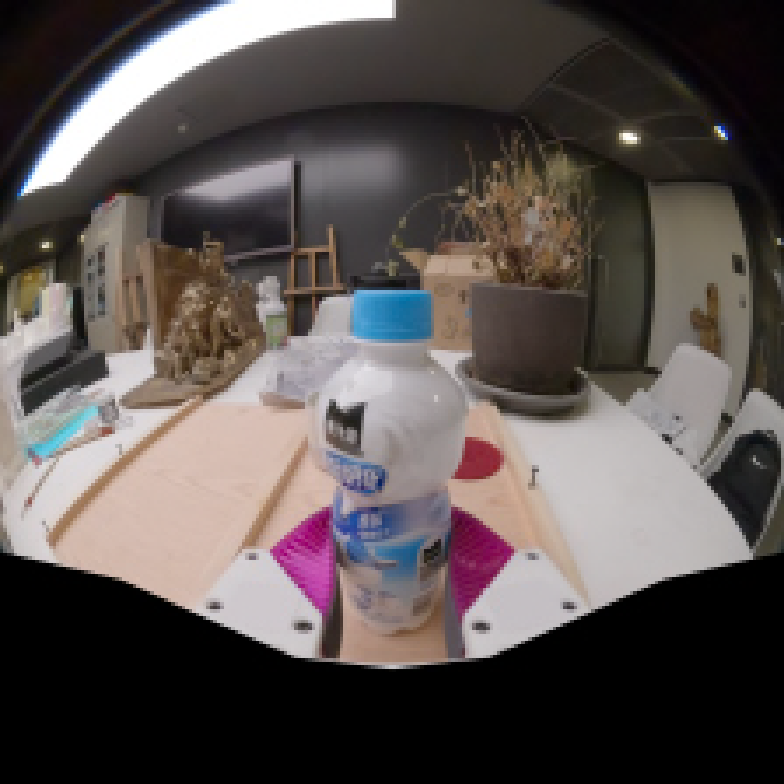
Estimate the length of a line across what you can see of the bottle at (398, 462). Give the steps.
Physical span ≈ 4.7 cm
Opposite edges: (320, 462), (460, 462)
Apparent span = 460 − 320 = 140 px
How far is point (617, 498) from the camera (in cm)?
26.2
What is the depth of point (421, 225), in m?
2.257
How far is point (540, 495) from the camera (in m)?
0.266
